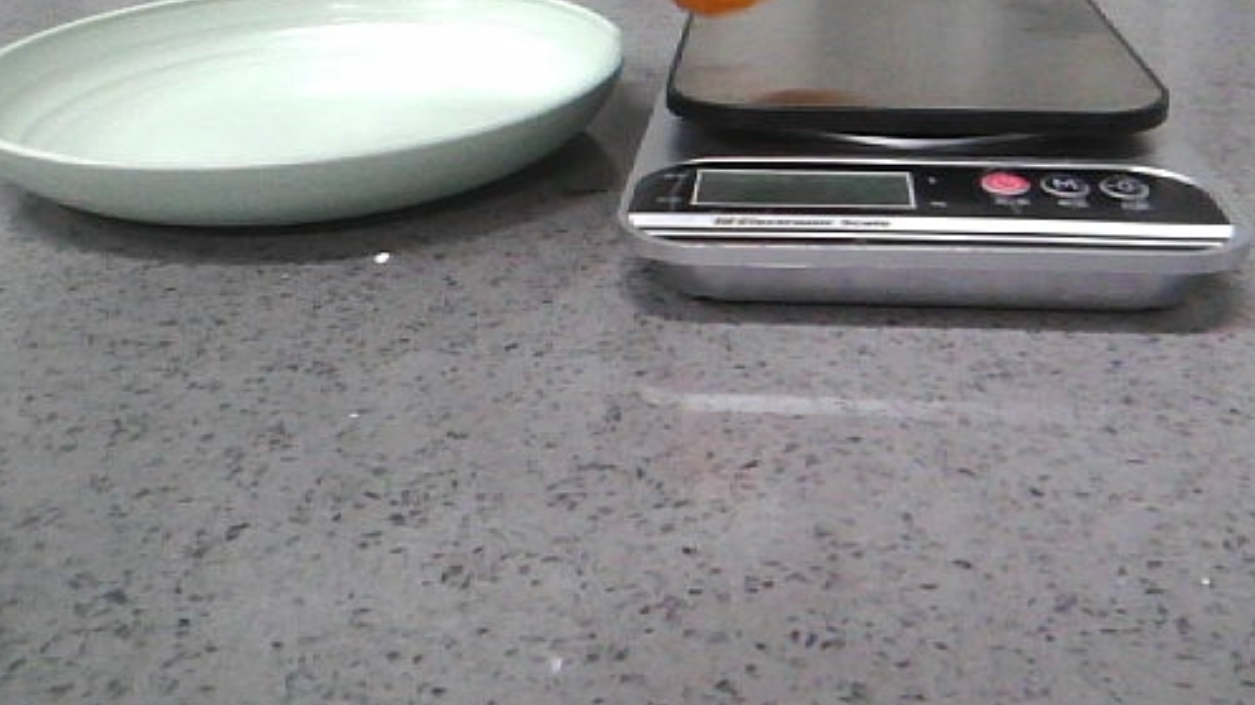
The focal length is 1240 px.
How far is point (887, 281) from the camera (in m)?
0.287
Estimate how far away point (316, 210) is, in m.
0.313
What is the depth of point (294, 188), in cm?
30.6
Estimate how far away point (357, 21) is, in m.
0.480
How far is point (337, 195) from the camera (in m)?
0.311
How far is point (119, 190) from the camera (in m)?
0.305
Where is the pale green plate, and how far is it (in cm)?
(193, 102), 44.2 cm
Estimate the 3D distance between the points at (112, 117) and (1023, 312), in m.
0.311
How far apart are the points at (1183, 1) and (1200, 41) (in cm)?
2.8
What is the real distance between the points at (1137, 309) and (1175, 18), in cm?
55.1
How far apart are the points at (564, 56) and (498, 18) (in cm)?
4.0
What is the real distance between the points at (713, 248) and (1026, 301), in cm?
7.3
